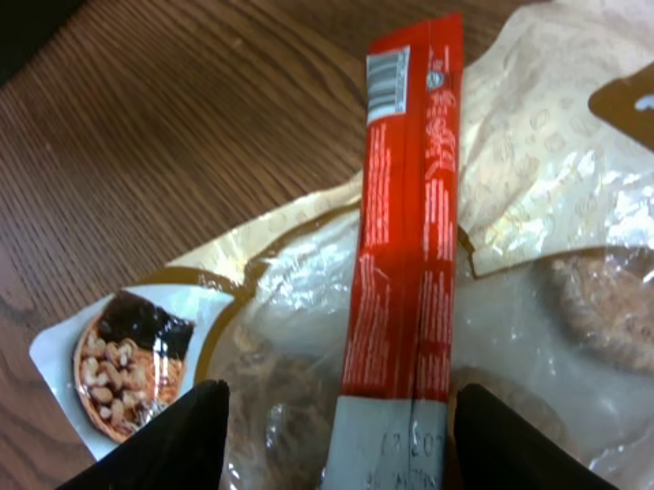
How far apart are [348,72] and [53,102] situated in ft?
0.493

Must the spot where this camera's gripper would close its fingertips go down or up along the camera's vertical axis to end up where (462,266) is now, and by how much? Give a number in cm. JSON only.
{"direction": "up", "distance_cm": 2.9}

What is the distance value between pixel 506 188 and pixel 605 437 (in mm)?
62

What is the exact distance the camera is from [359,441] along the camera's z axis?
0.314 ft

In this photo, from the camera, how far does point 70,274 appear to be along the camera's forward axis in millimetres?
185

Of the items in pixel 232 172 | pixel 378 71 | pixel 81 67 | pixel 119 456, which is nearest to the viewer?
pixel 119 456

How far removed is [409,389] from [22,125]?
0.752 feet

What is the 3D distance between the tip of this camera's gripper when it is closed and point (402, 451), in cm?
1.5

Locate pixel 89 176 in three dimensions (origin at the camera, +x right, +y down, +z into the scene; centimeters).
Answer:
(-10.4, -3.0, 19.7)

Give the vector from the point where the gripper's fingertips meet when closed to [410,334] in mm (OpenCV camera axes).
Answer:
(16, -14, 7)

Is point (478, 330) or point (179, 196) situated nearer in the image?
point (478, 330)

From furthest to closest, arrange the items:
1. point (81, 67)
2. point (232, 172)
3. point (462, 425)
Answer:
point (81, 67) → point (232, 172) → point (462, 425)

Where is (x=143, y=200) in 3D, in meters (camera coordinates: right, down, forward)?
(-0.075, -0.018, 0.183)

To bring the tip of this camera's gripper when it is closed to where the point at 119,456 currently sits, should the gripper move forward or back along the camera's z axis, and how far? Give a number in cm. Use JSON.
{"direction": "back", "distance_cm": 3.2}

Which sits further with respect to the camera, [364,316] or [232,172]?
[232,172]

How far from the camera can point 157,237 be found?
17.5 cm

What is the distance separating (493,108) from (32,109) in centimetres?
22.0

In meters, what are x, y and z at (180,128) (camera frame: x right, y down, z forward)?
(-0.061, -0.049, 0.188)

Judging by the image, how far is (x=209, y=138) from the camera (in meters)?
0.182

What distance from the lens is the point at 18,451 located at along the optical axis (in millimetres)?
168

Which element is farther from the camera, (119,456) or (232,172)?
(232,172)

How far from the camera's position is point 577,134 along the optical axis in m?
0.110

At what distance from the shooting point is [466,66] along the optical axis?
154 mm

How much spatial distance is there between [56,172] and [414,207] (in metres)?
0.172

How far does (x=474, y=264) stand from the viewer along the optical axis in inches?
4.51

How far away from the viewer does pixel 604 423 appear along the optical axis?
94 mm

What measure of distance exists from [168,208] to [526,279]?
0.134m
